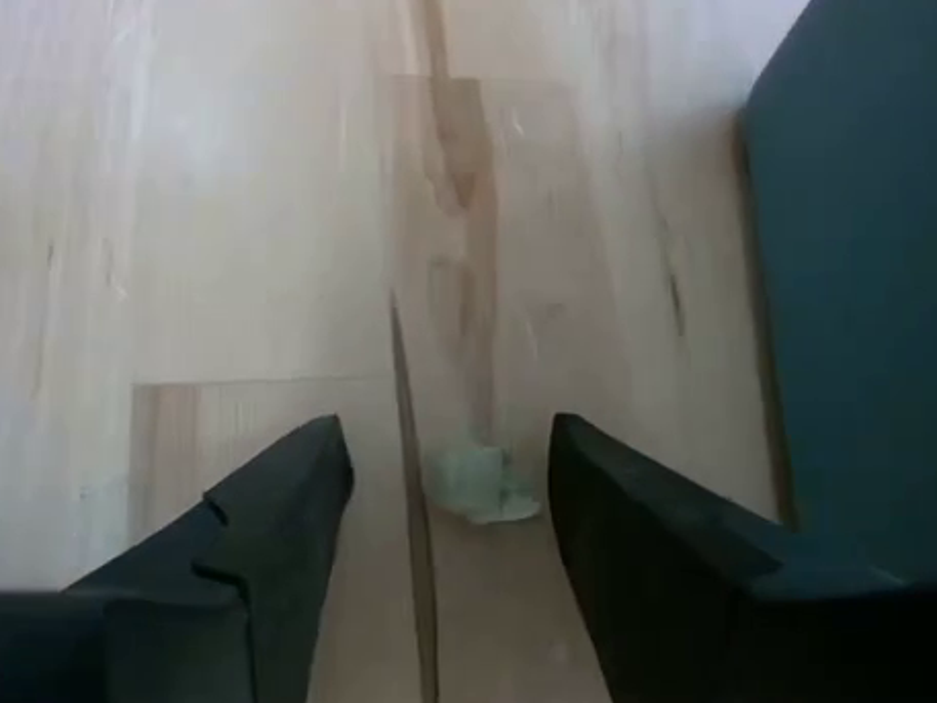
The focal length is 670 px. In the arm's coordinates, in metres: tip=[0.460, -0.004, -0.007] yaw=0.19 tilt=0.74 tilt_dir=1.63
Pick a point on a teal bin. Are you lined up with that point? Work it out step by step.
Teal bin: pixel (890, 283)
Where the gripper would land if lowered vertically: (458, 451)
Error right in the picture ≈ 0.054 m
Error up in the picture ≈ 0.017 m
Picture right, in the arm's axes = (cos(yaw), sin(yaw)) = (cos(0.19), sin(0.19)) = (0.982, 0.189)
Picture up, in the arm's axes = (-sin(yaw), cos(yaw)) = (-0.189, 0.982)
Move = error right × picture right + error up × picture up = 0.054 × (0.982, 0.189) + 0.017 × (-0.189, 0.982) = (0.050, 0.027) m
New position = tip + move = (0.460, -0.004) + (0.050, 0.027) = (0.510, 0.023) m
Length of the move = √(0.050² + 0.027²) = 0.057 m
Lined up (within 0.02 m)? 0.057 ≥ 0.02, so no
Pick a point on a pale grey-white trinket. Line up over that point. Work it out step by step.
Pale grey-white trinket: pixel (480, 484)
Where the gripper would land if lowered vertically: (458, 451)
Error right in the picture ≈ 0.003 m
Error up in the picture ≈ -0.006 m
Picture right, in the arm's axes = (cos(yaw), sin(yaw)) = (cos(0.19), sin(0.19)) = (0.982, 0.189)
Picture up, in the arm's axes = (-sin(yaw), cos(yaw)) = (-0.189, 0.982)
Move = error right × picture right + error up × picture up = 0.003 × (0.982, 0.189) + (-0.006) × (-0.189, 0.982) = (0.004, -0.005) m
New position = tip + move = (0.460, -0.004) + (0.004, -0.005) = (0.464, -0.009) m
Length of the move = √(0.004² + (-0.005)²) = 0.006 m
Lined up before moving (within 0.02 m)? 0.006 < 0.02, so yes
